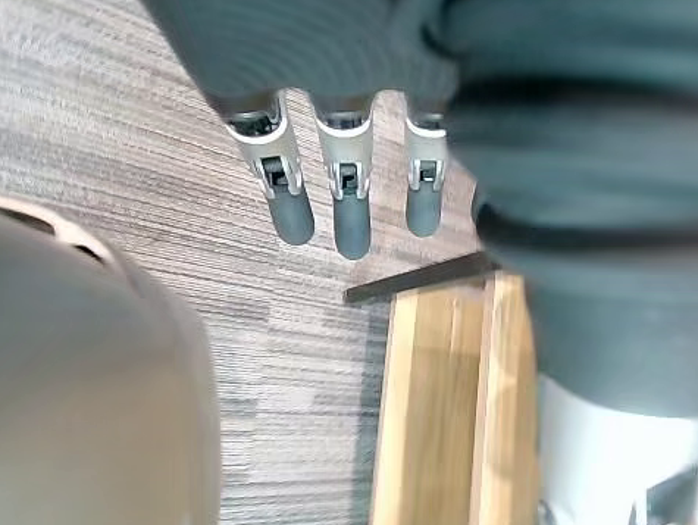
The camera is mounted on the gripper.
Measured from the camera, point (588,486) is 0.07 m away.
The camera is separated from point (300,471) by 0.54 m.
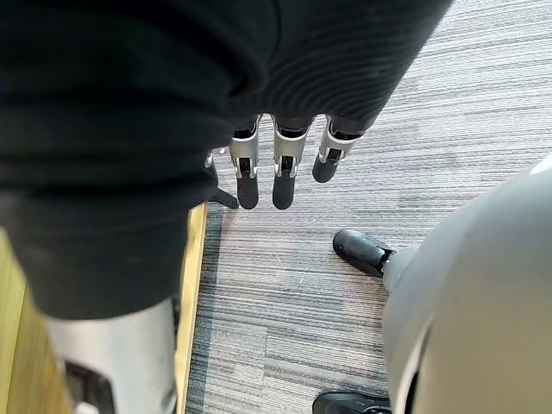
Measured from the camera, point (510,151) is 0.46 m away.
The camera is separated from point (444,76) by 0.52 m.
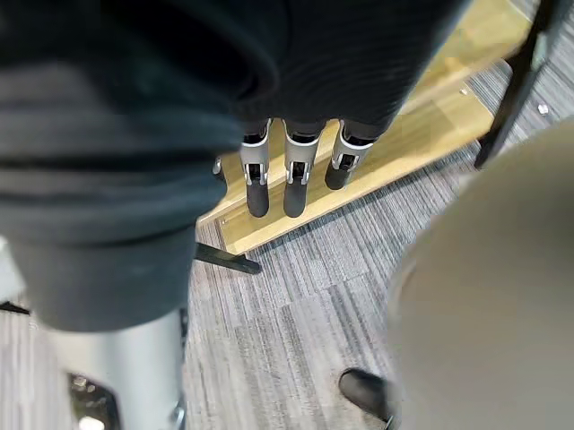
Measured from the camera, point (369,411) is 0.48 m away.
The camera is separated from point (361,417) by 0.50 m.
